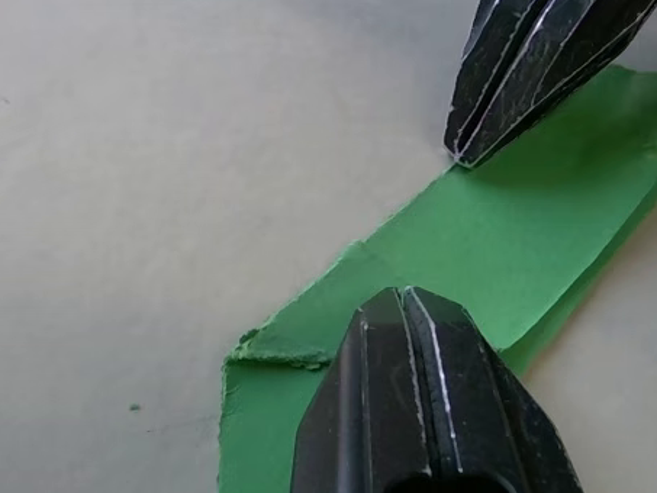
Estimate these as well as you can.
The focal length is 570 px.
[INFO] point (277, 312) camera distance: 4 inches
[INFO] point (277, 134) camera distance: 5 inches
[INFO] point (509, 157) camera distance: 5 inches
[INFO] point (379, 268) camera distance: 4 inches
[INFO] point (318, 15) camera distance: 6 inches
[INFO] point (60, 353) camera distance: 4 inches
